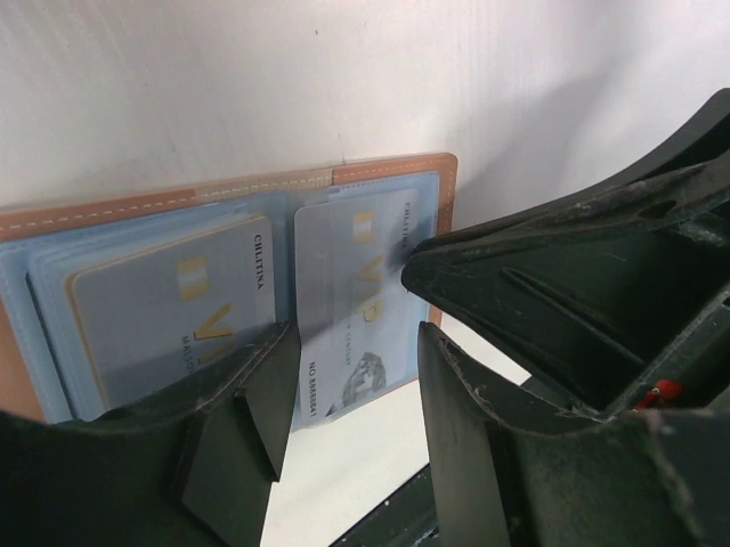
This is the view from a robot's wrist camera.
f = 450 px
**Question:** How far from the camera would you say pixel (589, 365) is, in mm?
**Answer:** The depth is 147 millimetres.

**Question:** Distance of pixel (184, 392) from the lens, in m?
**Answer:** Looks like 0.084 metres.

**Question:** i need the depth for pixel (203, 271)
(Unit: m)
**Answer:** Depth: 0.124 metres.

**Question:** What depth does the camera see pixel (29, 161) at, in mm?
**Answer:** It's roughly 97 millimetres from the lens.

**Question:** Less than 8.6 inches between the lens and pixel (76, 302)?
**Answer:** Yes

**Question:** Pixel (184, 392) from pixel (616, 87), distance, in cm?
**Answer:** That's roughly 24.2 centimetres.

